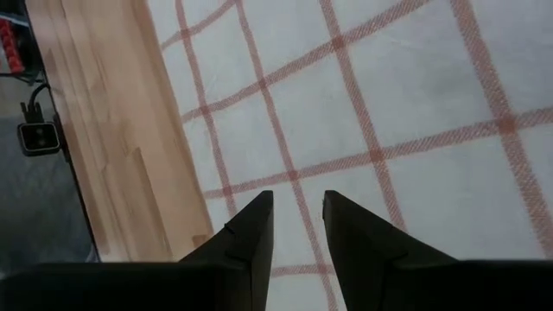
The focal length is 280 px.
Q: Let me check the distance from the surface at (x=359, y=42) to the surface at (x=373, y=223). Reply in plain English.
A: They're about 109 mm apart.
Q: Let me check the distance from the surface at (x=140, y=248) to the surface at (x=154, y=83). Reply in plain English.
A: They're about 206 mm apart.
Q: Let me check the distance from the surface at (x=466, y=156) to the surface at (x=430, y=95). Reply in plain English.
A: They're about 33 mm apart.
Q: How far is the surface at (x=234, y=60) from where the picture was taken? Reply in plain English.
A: 204 mm or so.
